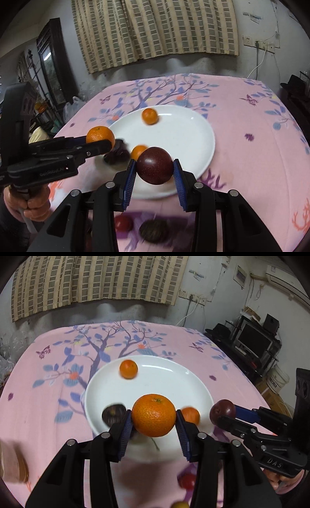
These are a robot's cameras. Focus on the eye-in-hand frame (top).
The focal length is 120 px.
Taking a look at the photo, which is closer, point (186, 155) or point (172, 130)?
point (186, 155)

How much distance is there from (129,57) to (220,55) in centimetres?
71.8

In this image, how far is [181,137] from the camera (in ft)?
0.87

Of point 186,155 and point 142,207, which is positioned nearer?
point 142,207

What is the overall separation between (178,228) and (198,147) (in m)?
0.16

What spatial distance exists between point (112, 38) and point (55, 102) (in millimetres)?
1377

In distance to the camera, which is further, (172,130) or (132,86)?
(132,86)

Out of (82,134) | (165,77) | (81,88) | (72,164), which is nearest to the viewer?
(72,164)

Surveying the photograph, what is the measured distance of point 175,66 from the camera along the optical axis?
93.0 cm

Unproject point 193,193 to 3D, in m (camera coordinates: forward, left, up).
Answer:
(0.070, -0.026, -0.046)

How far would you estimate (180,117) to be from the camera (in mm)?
304

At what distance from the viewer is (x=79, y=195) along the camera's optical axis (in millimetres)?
59

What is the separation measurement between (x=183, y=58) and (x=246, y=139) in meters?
0.88

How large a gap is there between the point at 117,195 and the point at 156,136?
0.723ft

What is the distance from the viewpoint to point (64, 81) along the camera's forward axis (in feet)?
3.69

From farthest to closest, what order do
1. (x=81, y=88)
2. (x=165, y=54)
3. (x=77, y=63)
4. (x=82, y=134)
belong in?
(x=81, y=88) > (x=77, y=63) > (x=165, y=54) > (x=82, y=134)

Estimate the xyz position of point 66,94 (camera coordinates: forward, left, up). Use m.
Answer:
(1.209, 1.126, 0.416)

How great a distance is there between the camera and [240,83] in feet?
1.36

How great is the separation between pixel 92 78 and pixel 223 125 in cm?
143.9

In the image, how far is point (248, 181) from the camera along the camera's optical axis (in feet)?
0.48

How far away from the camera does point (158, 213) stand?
0.15 m

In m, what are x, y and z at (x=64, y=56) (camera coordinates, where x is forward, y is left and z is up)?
(1.014, 1.139, 0.895)

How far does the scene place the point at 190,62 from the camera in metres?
0.87
